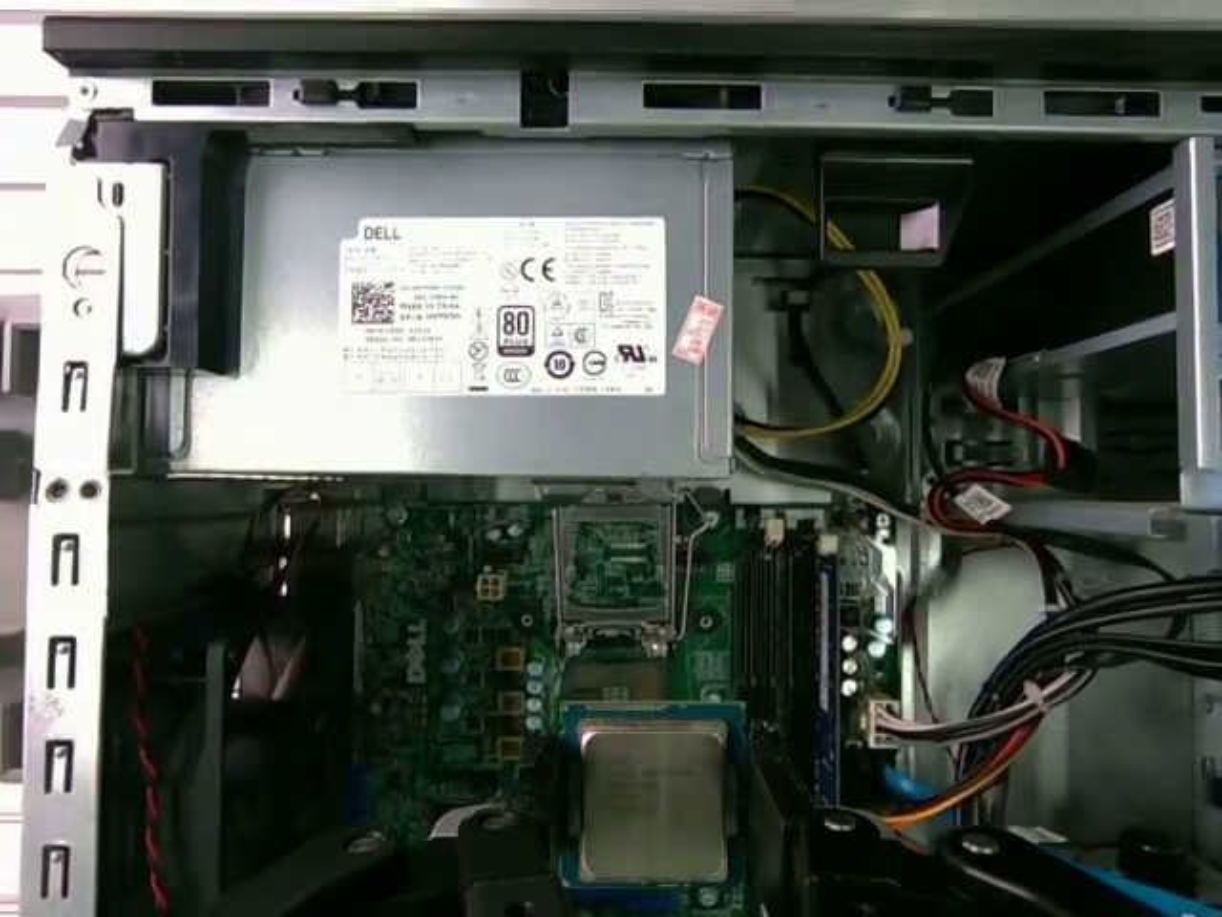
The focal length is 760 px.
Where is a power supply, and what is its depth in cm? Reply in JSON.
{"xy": [459, 318], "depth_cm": 17.9}
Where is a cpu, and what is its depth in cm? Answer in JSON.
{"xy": [655, 799], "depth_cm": 14.9}
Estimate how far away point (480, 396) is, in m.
0.179
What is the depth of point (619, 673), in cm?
31.7
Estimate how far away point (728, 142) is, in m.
0.179
